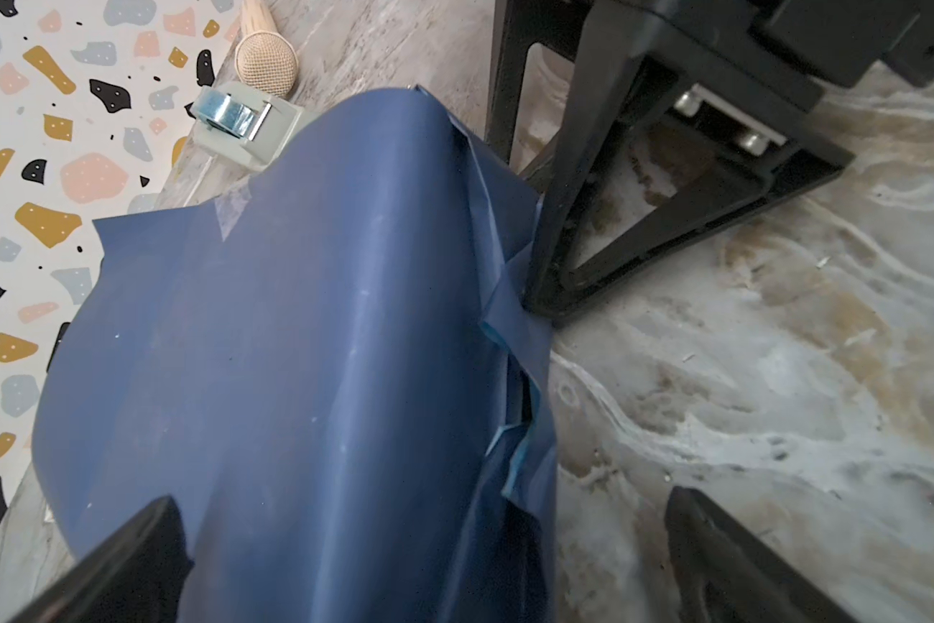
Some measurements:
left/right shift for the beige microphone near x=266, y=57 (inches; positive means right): -4.7
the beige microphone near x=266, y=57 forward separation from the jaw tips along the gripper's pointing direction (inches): 13.4
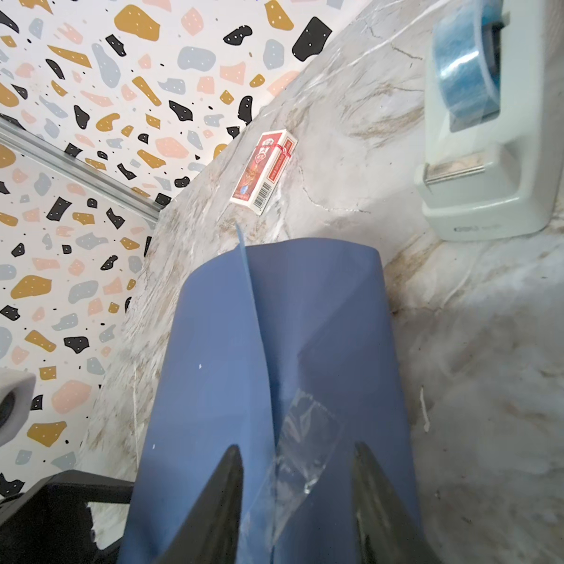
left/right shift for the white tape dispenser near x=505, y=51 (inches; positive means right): +3.7
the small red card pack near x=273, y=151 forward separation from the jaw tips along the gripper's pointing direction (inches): 12.0
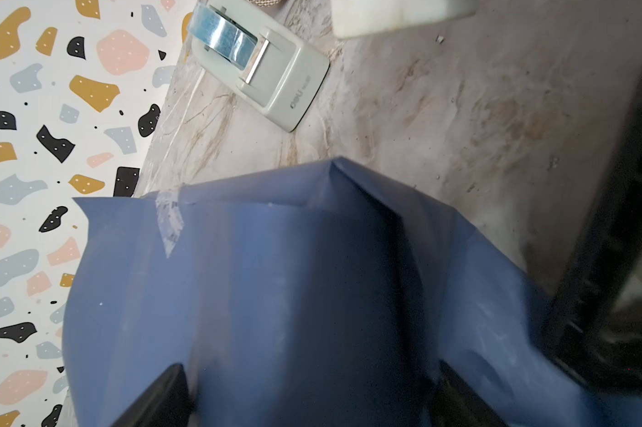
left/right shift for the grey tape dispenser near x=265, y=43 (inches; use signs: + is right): -0.9
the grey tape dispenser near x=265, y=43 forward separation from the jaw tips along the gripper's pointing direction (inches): 5.4
